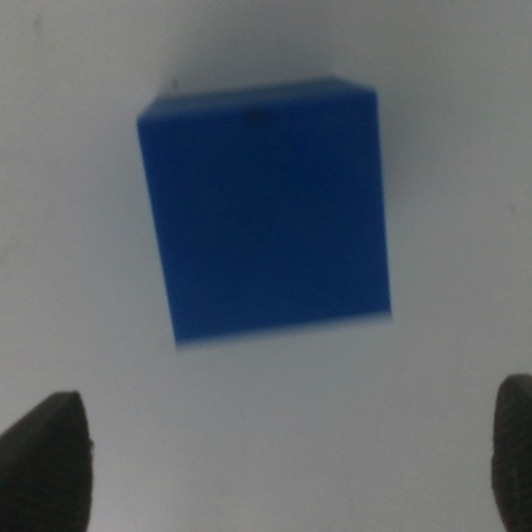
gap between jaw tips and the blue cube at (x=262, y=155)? About 5.4 cm
